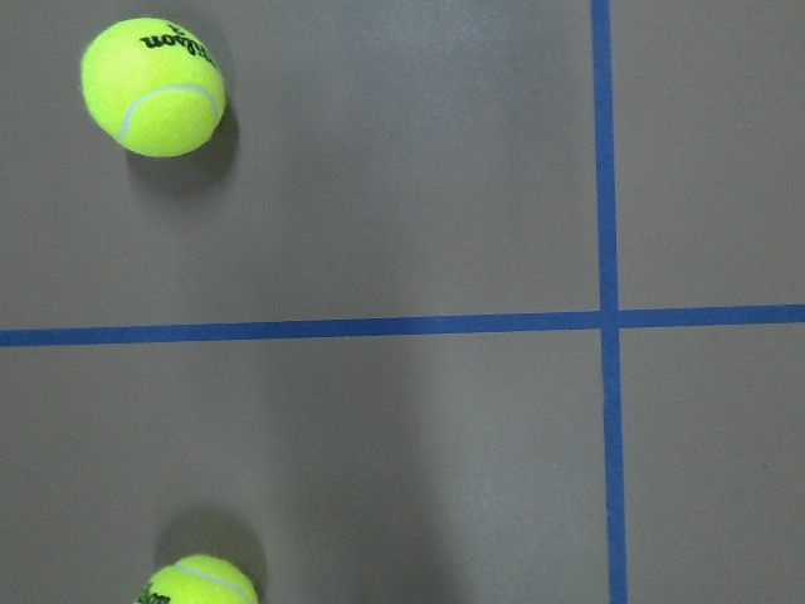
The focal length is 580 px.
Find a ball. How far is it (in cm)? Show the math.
Pixel: (152, 82)
Edges: (93, 117), (212, 58)
Size in pixels = √((212 − 93)² + (117 − 58)²) = 133 px
True size ≈ 6.4 cm
Depth = focal length × true size ÷ size in pixels = 580 × 6.4 ÷ 133 = 27.9 cm
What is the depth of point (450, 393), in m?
0.327
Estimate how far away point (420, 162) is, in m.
0.323
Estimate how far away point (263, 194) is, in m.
0.330
